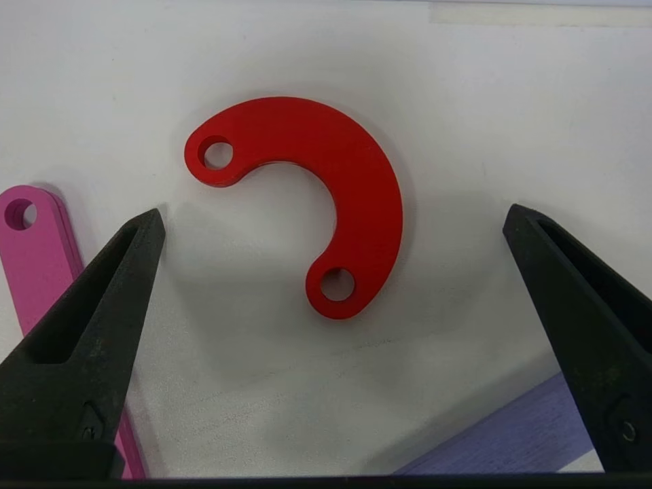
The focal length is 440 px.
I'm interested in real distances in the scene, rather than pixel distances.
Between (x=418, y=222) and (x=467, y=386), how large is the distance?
0.049 m

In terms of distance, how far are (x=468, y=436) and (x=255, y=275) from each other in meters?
0.073

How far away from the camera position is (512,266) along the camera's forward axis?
0.130 m

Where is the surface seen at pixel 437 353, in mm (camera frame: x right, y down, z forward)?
(31, 31, 126)

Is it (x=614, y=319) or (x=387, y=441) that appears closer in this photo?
(x=614, y=319)

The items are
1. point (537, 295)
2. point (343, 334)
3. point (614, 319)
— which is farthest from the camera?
point (343, 334)

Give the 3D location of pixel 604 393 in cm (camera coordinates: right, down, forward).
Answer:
(5.2, 2.8, 8.4)

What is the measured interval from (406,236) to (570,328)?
5.0 cm

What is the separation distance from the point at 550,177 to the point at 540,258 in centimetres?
4.2

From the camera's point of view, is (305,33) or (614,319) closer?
(614,319)

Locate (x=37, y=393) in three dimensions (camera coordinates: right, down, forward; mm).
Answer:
(-46, 24, 66)

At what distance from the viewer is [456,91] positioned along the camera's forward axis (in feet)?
0.450

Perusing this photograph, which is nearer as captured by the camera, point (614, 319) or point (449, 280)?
point (614, 319)

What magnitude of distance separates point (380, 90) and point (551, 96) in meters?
0.053

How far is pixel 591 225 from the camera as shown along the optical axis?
13.3 cm

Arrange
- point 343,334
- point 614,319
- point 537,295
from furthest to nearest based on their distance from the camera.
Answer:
point 343,334, point 537,295, point 614,319

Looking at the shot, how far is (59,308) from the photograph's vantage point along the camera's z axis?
0.081m

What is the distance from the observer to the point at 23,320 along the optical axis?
115 mm

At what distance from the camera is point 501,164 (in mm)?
134

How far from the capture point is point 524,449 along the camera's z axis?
11.7 cm

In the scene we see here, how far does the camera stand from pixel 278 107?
12.3 cm

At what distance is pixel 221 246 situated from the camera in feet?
0.421

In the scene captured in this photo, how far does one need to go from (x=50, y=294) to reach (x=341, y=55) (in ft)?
0.366
